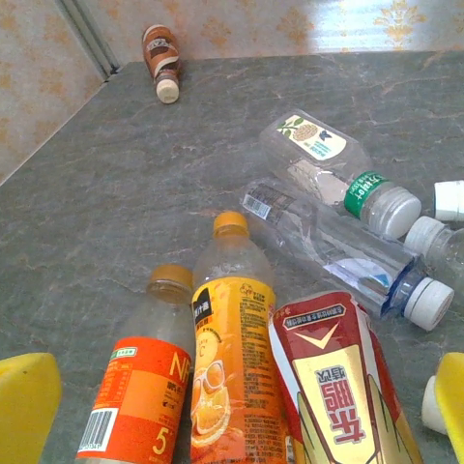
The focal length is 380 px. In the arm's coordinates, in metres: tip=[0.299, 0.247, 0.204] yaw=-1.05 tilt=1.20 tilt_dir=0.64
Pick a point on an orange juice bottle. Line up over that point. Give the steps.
Orange juice bottle: pixel (239, 425)
Spot straight below the gripper: (323, 461)
Error right in the picture ≈ -0.044 m
Error up in the picture ≈ 0.020 m
Picture right, in the arm's axes = (cos(yaw), sin(yaw)) = (cos(-1.05), sin(-1.05)) = (0.498, -0.867)
Picture up, in the arm's axes = (-sin(yaw), cos(yaw)) = (0.867, 0.498)
Move = error right · picture right + error up · picture up = -0.044 · (0.498, -0.867) + 0.020 · (0.867, 0.498) = (-0.005, 0.048) m
Target = tip + move = (0.299, 0.247) + (-0.005, 0.048) = (0.294, 0.295) m
Length of the move = √((-0.005)² + 0.048²) = 0.048 m
Lined up to begin with (within 0.02 m)? 0.048 ≥ 0.02, so no
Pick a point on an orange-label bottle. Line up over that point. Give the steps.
Orange-label bottle: pixel (131, 427)
Spot straight below the gripper: (323, 461)
Error right in the picture ≈ -0.113 m
Error up in the picture ≈ 0.024 m
Picture right, in the arm's axes = (cos(yaw), sin(yaw)) = (cos(-1.05), sin(-1.05)) = (0.498, -0.867)
Picture up, in the arm's axes = (-sin(yaw), cos(yaw)) = (0.867, 0.498)
Move = error right · picture right + error up · picture up = -0.113 · (0.498, -0.867) + 0.024 · (0.867, 0.498) = (-0.035, 0.110) m
Target = tip + move = (0.299, 0.247) + (-0.035, 0.110) = (0.264, 0.357) m
Length of the move = √((-0.035)² + 0.110²) = 0.115 m
Lined up to begin with (within 0.02 m)? 0.115 ≥ 0.02, so no
